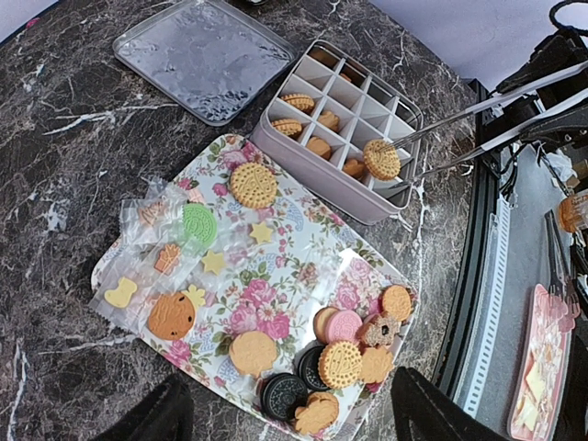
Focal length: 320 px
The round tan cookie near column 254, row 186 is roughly 47 mm across.
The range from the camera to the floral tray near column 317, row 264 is 322 mm.
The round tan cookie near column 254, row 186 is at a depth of 310 mm.
